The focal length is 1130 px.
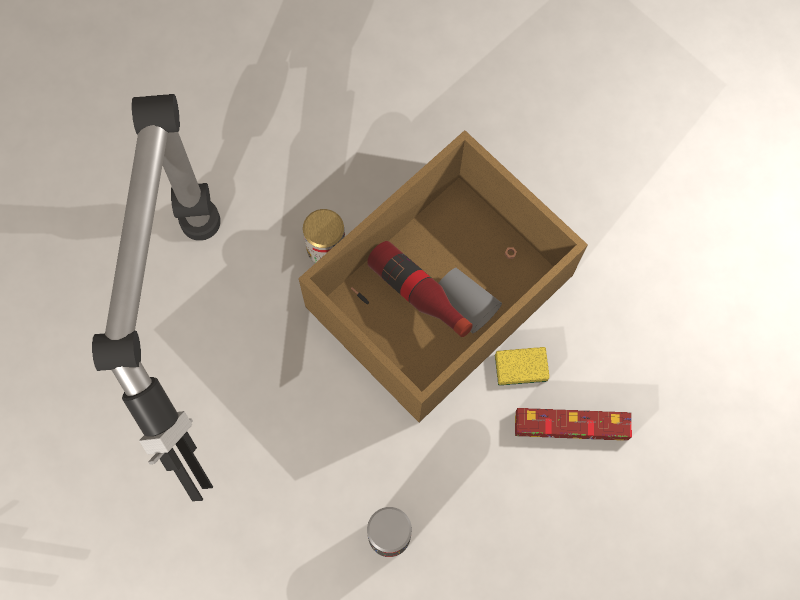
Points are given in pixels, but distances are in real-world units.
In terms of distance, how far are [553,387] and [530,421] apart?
0.09 m

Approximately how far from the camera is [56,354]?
6.708ft

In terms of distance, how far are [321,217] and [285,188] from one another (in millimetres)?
168

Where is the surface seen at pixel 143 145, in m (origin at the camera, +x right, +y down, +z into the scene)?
(-0.387, -0.233, 1.699)

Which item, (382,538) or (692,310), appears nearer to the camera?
(382,538)

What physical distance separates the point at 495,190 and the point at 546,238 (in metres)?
0.13

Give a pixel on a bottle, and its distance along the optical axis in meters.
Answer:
(416, 286), 1.994 meters

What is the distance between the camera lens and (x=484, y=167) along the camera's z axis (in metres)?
2.01

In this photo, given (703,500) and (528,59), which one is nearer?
(703,500)

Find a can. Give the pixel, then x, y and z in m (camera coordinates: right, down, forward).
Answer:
(322, 232), at (-0.138, -0.120, 2.002)

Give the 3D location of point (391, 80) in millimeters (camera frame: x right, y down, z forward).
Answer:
(-17, -431, 2214)

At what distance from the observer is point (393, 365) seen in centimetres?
187.0

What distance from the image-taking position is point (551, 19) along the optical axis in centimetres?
225.7

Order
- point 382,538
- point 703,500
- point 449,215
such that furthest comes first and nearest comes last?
point 449,215 → point 703,500 → point 382,538

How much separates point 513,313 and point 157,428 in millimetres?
613

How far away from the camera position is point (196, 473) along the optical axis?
1838 mm

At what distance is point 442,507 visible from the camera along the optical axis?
1971 millimetres

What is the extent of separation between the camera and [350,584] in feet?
6.33

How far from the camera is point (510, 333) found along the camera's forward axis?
204.2 centimetres
